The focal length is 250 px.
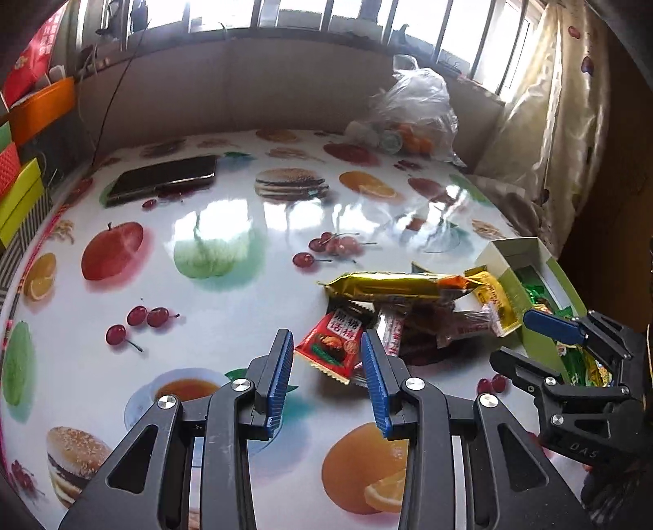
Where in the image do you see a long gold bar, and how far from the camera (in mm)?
(392,284), 173 mm

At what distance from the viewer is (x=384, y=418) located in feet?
0.218

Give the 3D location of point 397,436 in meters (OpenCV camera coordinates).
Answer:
(0.022, 0.050, 0.063)

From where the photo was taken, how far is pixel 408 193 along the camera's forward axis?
0.333 meters

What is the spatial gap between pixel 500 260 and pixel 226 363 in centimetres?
26.8

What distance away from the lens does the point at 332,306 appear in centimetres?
18.3

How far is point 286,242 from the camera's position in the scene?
0.228 metres

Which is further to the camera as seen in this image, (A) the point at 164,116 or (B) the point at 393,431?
(A) the point at 164,116

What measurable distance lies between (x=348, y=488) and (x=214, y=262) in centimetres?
19.8

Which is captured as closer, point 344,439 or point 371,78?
point 344,439

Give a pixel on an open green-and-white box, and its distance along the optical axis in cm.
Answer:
(514,253), 27.4 cm

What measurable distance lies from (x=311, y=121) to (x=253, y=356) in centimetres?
47.6

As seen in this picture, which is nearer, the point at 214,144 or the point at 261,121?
the point at 214,144

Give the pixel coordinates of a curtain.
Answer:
(551,122)

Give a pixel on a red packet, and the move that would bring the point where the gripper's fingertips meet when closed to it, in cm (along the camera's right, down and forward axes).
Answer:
(332, 345), offset (0.5, 1.0, 2.5)

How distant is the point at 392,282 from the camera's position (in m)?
0.174

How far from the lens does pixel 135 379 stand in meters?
0.124

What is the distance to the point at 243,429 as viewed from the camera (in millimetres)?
62

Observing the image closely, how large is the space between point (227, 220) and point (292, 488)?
23.4 cm

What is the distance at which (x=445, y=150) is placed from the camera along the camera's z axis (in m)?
0.393

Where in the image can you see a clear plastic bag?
(412,110)

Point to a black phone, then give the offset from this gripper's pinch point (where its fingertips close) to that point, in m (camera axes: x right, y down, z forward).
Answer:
[163, 177], offset (-0.210, -0.160, 0.130)

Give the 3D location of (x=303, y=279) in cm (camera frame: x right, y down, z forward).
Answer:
(-1.8, 0.4, 20.5)
